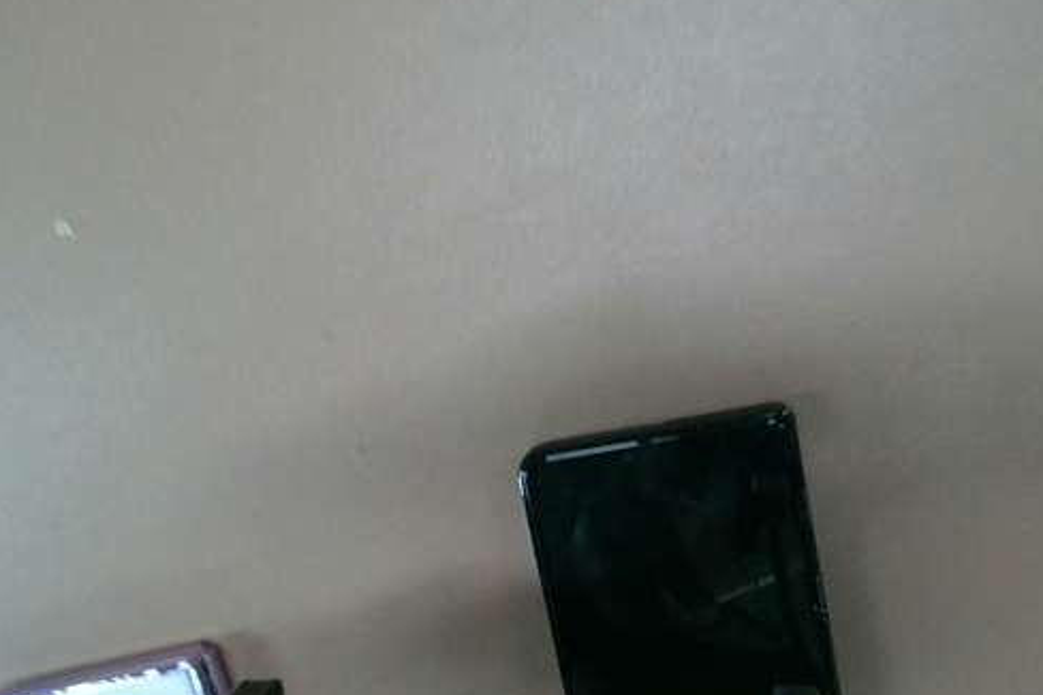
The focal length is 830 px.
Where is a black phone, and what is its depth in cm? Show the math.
Position in the image: (670, 529)
Edges: (566, 683), (829, 637)
Size in the image = √((829 − 566)² + (683 − 637)²) = 267 px
Physical size ≈ 6.9 cm
Depth = focal length × physical size / size in the image = 830 × 6.9 / 267 = 21.4 cm
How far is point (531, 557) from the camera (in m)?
0.226
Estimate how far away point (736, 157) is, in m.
0.204
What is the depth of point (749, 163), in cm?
20.4
